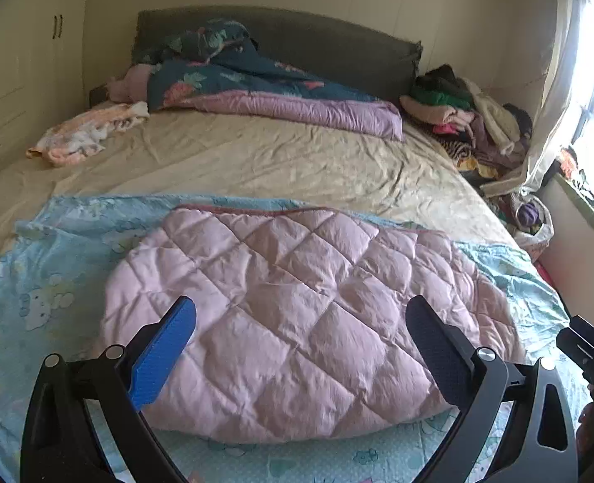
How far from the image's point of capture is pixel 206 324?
22.2 centimetres

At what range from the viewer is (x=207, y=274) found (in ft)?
0.910

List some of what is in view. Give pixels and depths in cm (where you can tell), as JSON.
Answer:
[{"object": "pale blue cartoon-print sheet", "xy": [41, 297]}, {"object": "beige bed", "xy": [257, 164], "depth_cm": 66.4}]

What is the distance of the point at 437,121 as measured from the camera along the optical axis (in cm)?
129.0

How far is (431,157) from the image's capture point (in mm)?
1003

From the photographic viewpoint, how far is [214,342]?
0.684 ft

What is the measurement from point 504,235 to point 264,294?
0.817 metres

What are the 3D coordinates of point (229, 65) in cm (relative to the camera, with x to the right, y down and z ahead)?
(-33.7, -85.9, 101.2)

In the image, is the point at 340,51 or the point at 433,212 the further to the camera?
the point at 340,51

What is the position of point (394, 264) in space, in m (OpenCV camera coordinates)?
(0.130, 0.032, 0.327)

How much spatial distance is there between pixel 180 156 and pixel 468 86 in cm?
192.9

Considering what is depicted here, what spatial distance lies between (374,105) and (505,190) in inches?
41.74

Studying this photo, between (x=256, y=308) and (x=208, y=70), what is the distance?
3.762 feet

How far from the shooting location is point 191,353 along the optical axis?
7.72 inches

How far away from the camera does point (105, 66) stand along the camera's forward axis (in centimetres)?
137.8

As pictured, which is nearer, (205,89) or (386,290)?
(386,290)

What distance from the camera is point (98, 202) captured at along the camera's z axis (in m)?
0.423

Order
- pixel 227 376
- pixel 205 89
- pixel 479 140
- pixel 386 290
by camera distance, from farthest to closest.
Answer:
1. pixel 479 140
2. pixel 205 89
3. pixel 386 290
4. pixel 227 376
